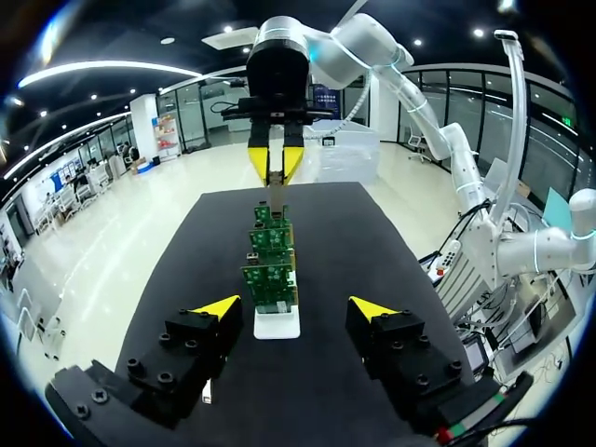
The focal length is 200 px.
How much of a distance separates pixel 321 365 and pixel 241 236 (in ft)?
1.311

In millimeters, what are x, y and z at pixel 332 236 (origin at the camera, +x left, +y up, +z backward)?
(-89, -25, -527)

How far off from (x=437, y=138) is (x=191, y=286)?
91.1 centimetres

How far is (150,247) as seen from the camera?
1701 millimetres

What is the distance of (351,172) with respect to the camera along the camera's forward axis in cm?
246.0

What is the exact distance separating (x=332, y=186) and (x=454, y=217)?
2180 millimetres

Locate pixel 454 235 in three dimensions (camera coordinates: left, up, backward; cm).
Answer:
(-56.6, -3.1, -55.2)

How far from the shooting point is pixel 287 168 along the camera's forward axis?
189mm

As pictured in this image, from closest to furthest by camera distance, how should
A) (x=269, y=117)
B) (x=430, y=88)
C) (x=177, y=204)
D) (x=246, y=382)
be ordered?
(x=269, y=117)
(x=246, y=382)
(x=177, y=204)
(x=430, y=88)

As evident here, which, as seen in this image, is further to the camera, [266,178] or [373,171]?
[373,171]

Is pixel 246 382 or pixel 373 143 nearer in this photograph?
pixel 246 382

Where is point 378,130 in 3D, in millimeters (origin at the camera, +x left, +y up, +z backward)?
(-2152, 2630, -4611)

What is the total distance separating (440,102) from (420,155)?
1.508 m

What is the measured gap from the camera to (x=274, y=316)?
326 mm

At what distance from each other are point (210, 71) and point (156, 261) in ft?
17.675

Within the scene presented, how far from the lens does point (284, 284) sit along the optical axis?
26.1cm

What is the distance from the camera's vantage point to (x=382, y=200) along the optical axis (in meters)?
2.289

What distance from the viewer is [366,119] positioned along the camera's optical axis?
4.746 metres

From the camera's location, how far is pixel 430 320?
0.290 meters

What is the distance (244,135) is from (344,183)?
16.240ft

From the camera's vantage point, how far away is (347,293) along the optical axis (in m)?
0.371

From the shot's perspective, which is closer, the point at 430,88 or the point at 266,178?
the point at 266,178

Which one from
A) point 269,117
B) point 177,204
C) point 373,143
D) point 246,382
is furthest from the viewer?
point 177,204
